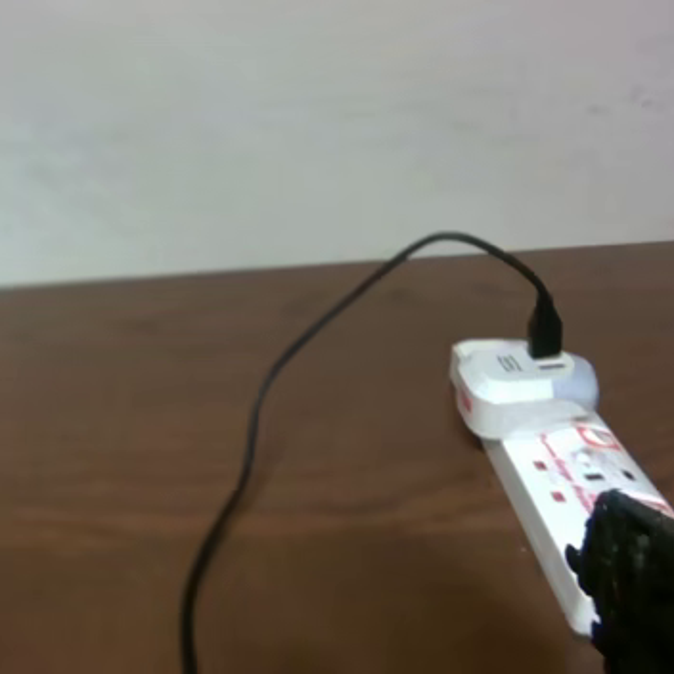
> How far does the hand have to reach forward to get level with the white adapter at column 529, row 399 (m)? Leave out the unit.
0.212
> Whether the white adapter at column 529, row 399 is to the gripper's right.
yes
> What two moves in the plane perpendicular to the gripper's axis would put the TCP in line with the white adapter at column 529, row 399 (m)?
0.143 right, 0.091 down
